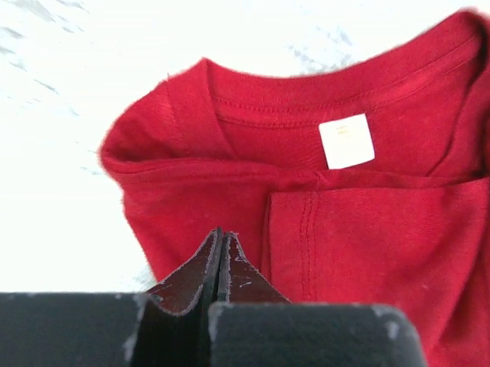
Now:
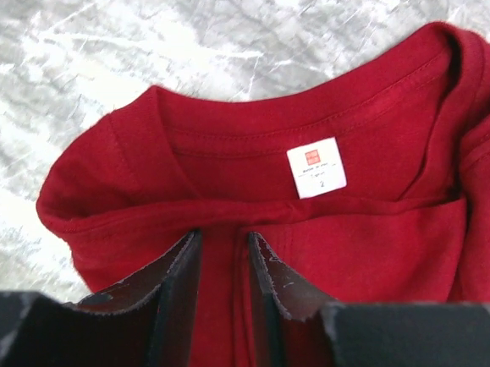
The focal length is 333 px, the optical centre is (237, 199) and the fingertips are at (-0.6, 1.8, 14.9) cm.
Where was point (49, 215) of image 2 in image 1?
[108, 157]
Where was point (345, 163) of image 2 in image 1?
[374, 138]
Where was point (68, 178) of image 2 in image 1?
[127, 132]
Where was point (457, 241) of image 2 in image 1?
[481, 218]
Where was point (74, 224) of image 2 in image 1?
[128, 166]
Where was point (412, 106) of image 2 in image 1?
[440, 88]
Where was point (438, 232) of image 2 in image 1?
[462, 208]
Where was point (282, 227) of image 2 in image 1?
[309, 194]
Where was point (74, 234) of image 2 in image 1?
[128, 174]
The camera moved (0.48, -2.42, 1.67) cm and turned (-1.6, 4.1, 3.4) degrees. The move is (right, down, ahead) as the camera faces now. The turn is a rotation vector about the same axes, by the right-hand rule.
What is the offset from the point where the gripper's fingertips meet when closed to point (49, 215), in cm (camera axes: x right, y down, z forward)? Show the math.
In image 1: (108, 157)
Lens distortion: small
With the camera's turn undone = (108, 157) rotated by (1.6, -4.1, -3.4) degrees = (77, 155)
Disparity in y = 155 - 215 = -60 px
Pixels from centre = 155 - 199 = -44 px
Depth = (focal length * move down - pixels from centre * move ahead) / disparity = (333 * (-2.42) - (-44) * 1.67) / (-60) = (-805.86 - (-73.48)) / (-60) = -732.38 / (-60) = 12.2 cm
Right of the camera = (x - centre x) * depth / focal length = (49 - 237) * 12.2 / 333 = -6.9 cm
Down from the camera = (y - centre y) * depth / focal length = (215 - 199) * 12.2 / 333 = 0.6 cm
From the fingertips = (right, down, depth) - fingertips = (-6.9, 0.6, 12.2) - (-0.6, 1.8, 14.9) = (-6.3, -1.2, -2.7) cm
Would the fingertips close on that exact spot? no
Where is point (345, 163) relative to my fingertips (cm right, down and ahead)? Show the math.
In image 1: (374, 138)
Lens distortion: small
With the camera's turn undone = (374, 138) rotated by (1.6, -4.1, -3.4) degrees = (344, 123)
Disparity in y = 123 - 163 = -40 px
Pixels from centre = 123 - 199 = -76 px
Depth = (focal length * move down - pixels from centre * move ahead) / disparity = (333 * (-2.42) - (-76) * 1.67) / (-40) = (-805.86 - (-126.92)) / (-40) = -678.94 / (-40) = 17.0 cm
Right of the camera = (x - centre x) * depth / focal length = (345 - 237) * 17.0 / 333 = 5.5 cm
Down from the camera = (y - centre y) * depth / focal length = (163 - 199) * 17.0 / 333 = -1.8 cm
From the fingertips = (right, down, depth) - fingertips = (5.5, -1.8, 17.0) - (-0.6, 1.8, 14.9) = (6.1, -3.6, 2.1) cm
Would the fingertips close on that exact spot? no
